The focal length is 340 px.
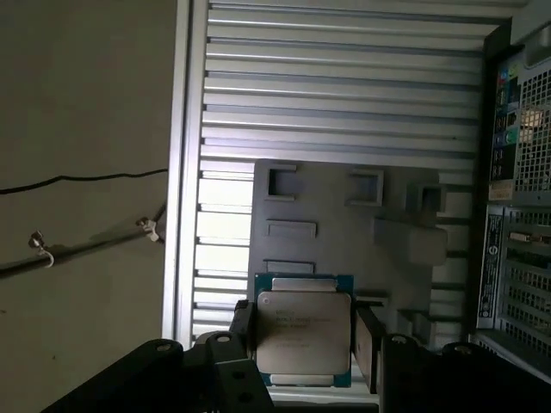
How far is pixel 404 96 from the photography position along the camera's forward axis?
1.318ft

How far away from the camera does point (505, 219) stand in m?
0.382

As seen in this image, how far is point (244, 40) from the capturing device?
0.402 meters

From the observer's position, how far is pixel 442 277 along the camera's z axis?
40.8cm

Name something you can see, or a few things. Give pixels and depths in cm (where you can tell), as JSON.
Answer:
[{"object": "plain beige floor", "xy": [86, 292], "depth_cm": 125.0}, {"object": "thin dark cable", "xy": [86, 179]}, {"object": "cpu", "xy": [303, 332], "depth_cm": 15.5}, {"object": "grey fixture plate", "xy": [345, 232], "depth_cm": 40.1}]

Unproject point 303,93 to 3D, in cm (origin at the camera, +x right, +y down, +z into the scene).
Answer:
(3.2, -13.9, 40.3)

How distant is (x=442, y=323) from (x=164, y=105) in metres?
1.148

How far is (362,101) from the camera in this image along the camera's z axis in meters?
0.402

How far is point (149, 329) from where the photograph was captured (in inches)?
49.32

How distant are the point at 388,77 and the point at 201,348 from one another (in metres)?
0.386

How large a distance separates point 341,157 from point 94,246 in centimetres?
48.0

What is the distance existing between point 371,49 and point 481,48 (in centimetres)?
13.0

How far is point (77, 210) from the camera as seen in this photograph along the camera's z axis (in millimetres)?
1239

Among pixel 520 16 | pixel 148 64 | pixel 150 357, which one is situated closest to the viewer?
pixel 150 357

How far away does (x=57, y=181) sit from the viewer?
124.0cm

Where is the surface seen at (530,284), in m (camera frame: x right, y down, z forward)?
(0.257, 0.074, 0.339)

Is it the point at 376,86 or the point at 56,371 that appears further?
the point at 56,371

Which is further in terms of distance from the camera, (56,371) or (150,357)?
(56,371)
